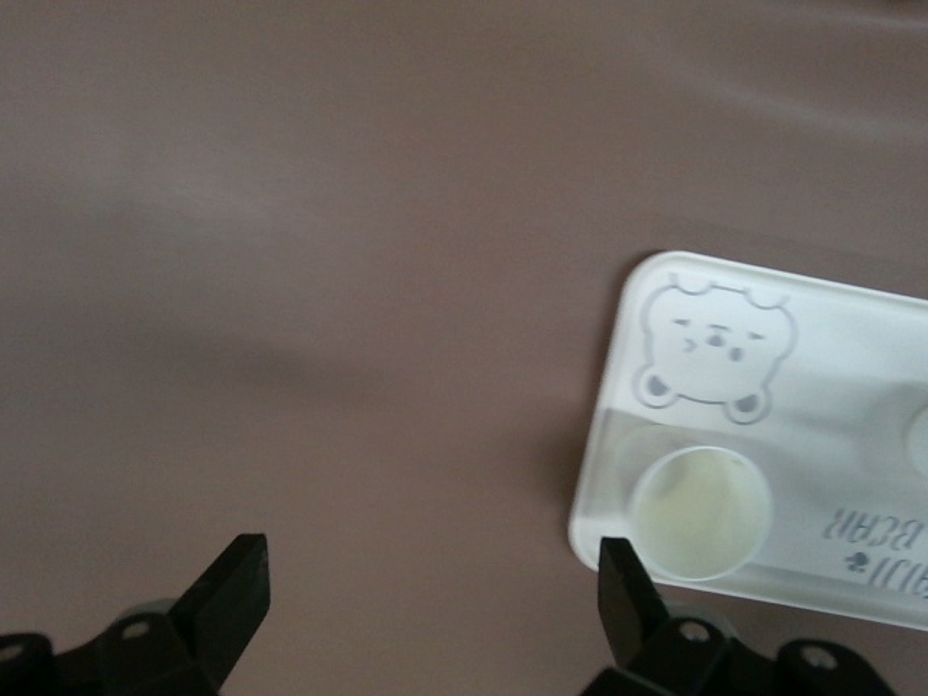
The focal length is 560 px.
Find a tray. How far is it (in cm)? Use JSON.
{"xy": [841, 334], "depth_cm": 36.9}
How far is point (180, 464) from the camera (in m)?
0.38
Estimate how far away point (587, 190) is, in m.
0.36
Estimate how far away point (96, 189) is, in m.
0.36
